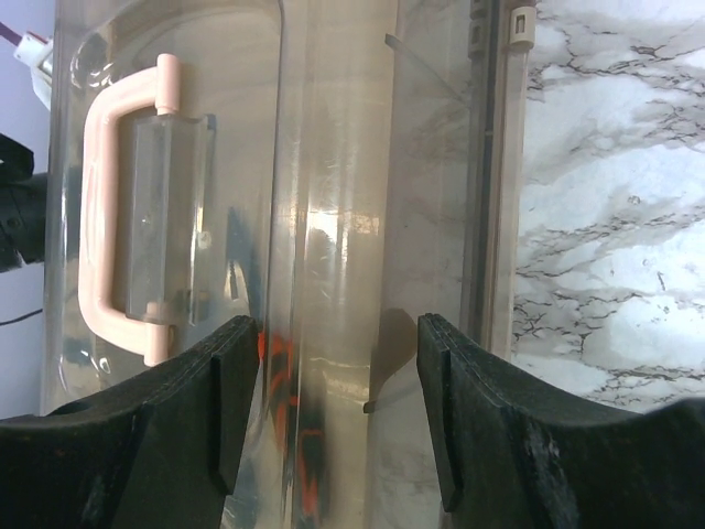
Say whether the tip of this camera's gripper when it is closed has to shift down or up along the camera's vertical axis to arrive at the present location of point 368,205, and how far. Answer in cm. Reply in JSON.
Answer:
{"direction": "up", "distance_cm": 3.9}

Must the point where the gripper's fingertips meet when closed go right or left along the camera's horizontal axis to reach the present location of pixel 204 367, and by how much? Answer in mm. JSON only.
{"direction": "left", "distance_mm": 28}

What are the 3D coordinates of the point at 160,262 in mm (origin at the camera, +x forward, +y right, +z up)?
(169, -77, 2)

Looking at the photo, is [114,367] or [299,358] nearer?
[299,358]

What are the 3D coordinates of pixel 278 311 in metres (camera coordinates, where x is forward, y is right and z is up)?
(0.147, -0.026, -0.015)

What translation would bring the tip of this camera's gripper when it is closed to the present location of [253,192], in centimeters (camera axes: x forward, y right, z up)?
(1.2, -3.2, 4.7)

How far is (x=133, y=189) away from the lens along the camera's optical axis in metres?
0.181

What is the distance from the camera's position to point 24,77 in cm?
60.8

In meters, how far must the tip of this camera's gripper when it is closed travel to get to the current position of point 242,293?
0.039

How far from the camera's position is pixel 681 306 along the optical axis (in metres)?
0.256

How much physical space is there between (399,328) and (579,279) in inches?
7.46

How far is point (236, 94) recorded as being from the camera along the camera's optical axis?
16.4 cm

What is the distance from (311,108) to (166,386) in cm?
9.9

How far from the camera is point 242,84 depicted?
6.39 inches

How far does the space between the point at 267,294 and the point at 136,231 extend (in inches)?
2.73

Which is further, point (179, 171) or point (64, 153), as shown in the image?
point (64, 153)

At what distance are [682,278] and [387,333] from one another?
216mm

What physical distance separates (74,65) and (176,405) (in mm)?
204

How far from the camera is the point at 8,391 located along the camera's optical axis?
0.653 meters

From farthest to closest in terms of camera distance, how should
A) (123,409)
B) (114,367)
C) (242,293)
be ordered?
(114,367) → (242,293) → (123,409)

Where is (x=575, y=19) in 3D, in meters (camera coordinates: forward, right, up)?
(0.285, 0.147, 0.165)

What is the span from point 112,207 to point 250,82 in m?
0.087

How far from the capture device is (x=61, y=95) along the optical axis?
0.212 m

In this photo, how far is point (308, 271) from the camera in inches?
5.53

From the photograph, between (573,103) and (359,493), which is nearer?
(359,493)

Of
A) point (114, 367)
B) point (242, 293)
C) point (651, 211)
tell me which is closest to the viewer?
point (242, 293)

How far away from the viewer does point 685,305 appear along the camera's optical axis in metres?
0.254
